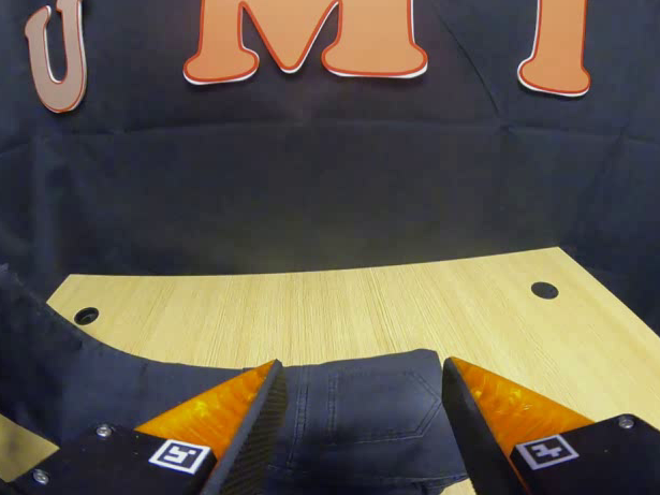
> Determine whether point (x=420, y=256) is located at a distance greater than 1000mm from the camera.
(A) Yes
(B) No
B
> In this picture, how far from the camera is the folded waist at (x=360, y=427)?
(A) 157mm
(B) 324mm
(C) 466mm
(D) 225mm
B
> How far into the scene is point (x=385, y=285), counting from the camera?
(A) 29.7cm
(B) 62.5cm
B
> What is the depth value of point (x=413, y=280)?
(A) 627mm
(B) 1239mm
A
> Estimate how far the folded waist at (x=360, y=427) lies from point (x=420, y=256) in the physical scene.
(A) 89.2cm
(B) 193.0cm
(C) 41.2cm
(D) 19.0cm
C
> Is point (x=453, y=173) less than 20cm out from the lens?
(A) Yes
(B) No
B
